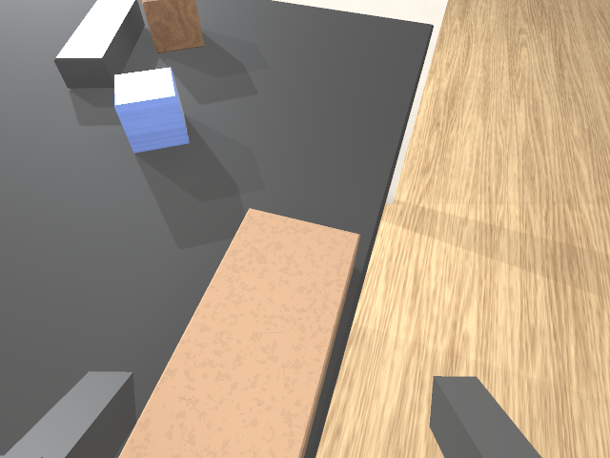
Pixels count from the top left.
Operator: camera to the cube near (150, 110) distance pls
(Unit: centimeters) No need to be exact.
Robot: It's 24 cm away.
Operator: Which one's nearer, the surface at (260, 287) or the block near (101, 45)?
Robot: That's the surface at (260, 287).
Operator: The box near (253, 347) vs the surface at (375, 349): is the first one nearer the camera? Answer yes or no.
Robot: yes
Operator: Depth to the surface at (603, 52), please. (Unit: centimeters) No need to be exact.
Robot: 164 cm from the camera.
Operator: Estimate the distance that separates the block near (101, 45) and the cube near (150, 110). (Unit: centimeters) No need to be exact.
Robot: About 11 cm, straight-line.
